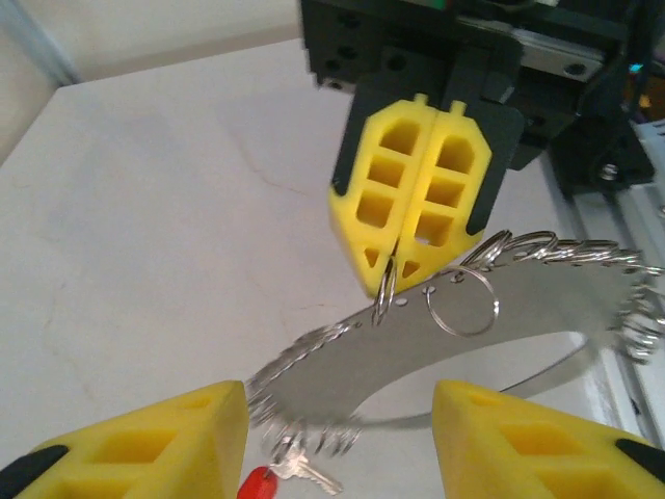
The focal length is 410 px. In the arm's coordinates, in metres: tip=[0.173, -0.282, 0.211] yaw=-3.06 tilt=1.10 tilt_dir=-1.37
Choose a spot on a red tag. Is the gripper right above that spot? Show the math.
Red tag: at (260, 486)
Going straight down, the gripper lands at: (419, 493)
Gap right in the picture ≈ -0.102 m
Gap up in the picture ≈ 0.006 m
Picture right, in the arm's axes = (cos(yaw), sin(yaw)) = (cos(-3.06), sin(-3.06)) = (-0.997, -0.082)
Picture up, in the arm's axes = (-sin(yaw), cos(yaw)) = (0.082, -0.997)
Move = gap right * picture right + gap up * picture up = -0.102 * (-0.997, -0.082) + 0.006 * (0.082, -0.997) = (0.102, 0.002) m
Target = tip + move = (0.173, -0.282) + (0.102, 0.002) = (0.275, -0.280) m
Distance to move = sqrt(0.102^2 + 0.002^2) = 0.102 m
Lined up (within 0.02 m)? 0.102 >= 0.02, so no
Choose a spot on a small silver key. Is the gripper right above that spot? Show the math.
Small silver key: at (292, 463)
Going straight down, the gripper lands at: (419, 493)
Gap right in the picture ≈ -0.083 m
Gap up in the picture ≈ 0.020 m
Picture right, in the arm's axes = (cos(yaw), sin(yaw)) = (cos(-3.06), sin(-3.06)) = (-0.997, -0.082)
Picture up, in the arm's axes = (-sin(yaw), cos(yaw)) = (0.082, -0.997)
Move = gap right * picture right + gap up * picture up = -0.083 * (-0.997, -0.082) + 0.020 * (0.082, -0.997) = (0.084, -0.013) m
Target = tip + move = (0.173, -0.282) + (0.084, -0.013) = (0.257, -0.295) m
Distance to move = sqrt(0.084^2 + (-0.013)^2) = 0.085 m
Lined up (within 0.02 m)? 0.085 >= 0.02, so no
